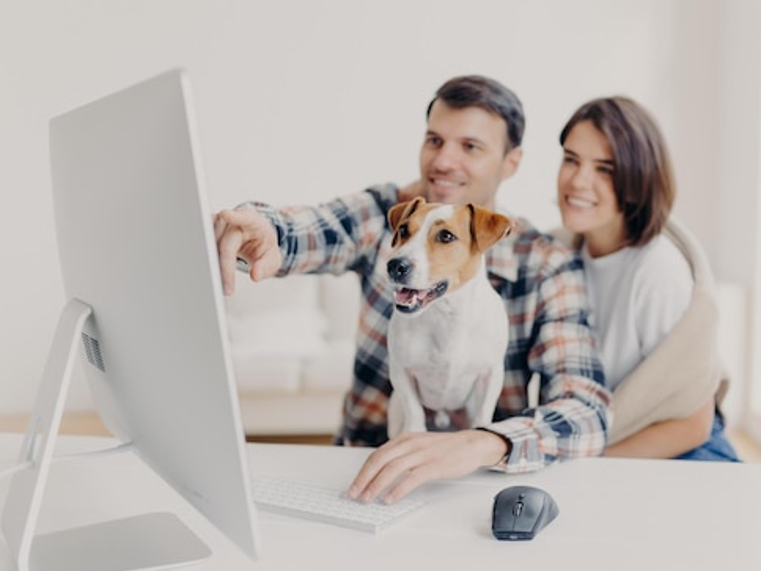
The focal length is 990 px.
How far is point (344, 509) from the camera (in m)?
1.25
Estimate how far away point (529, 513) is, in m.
1.17
